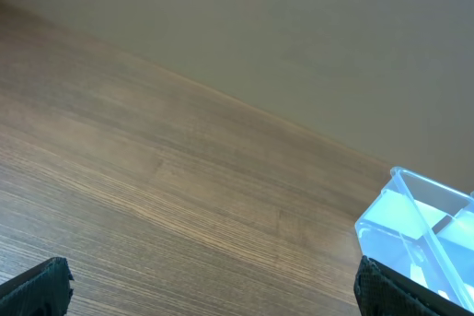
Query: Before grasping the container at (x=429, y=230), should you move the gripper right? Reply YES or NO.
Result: YES.
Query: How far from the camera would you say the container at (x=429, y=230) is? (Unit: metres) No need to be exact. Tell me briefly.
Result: The container at (x=429, y=230) sits 0.28 meters from the camera.
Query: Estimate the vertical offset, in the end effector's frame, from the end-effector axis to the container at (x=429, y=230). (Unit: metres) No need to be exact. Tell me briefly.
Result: It's 0.10 meters down.
